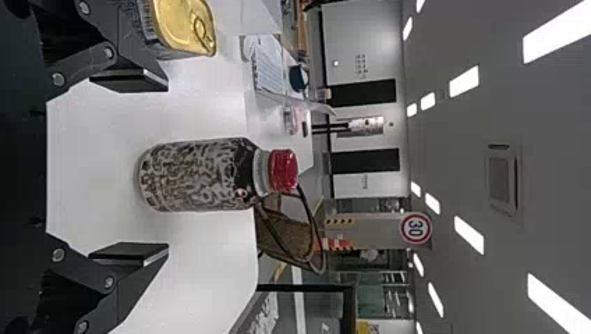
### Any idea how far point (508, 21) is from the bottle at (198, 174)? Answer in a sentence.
Measured in 3D, the distance from point (508, 21) to the bottle at (198, 174) is 156.5 inches.

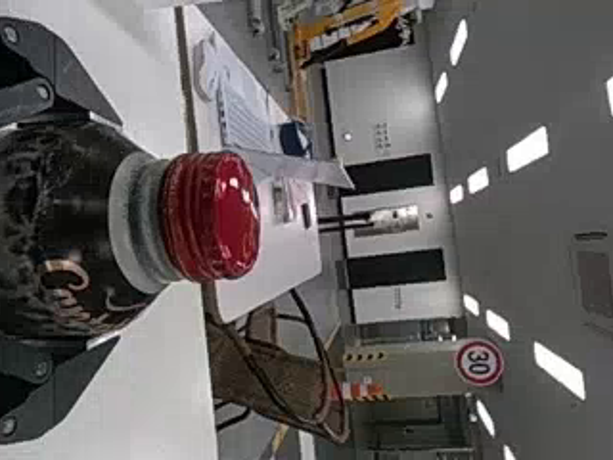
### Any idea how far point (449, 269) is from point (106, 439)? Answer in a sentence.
Measured in 3D, the distance from point (449, 269) to point (106, 439) is 287.9 inches.

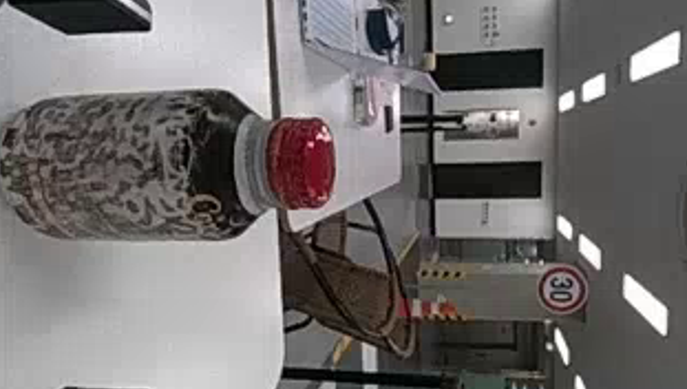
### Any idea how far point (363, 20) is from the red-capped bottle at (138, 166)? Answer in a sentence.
Measured in 3D, the distance from point (363, 20) to the red-capped bottle at (138, 166) is 47.8 inches.

